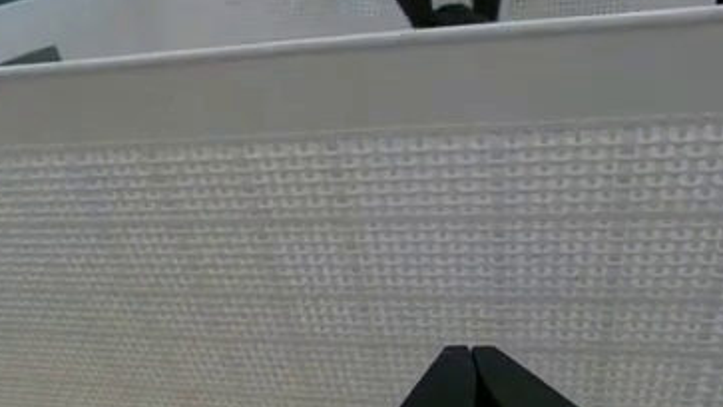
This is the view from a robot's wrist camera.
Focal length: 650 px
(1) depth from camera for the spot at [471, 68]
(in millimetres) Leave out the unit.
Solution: 144
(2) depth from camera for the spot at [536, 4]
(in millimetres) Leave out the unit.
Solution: 390
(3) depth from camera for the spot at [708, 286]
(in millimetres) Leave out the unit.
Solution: 159
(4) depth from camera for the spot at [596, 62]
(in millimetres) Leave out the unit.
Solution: 137
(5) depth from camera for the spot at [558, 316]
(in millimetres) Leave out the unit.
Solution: 175
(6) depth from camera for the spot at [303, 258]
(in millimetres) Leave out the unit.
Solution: 185
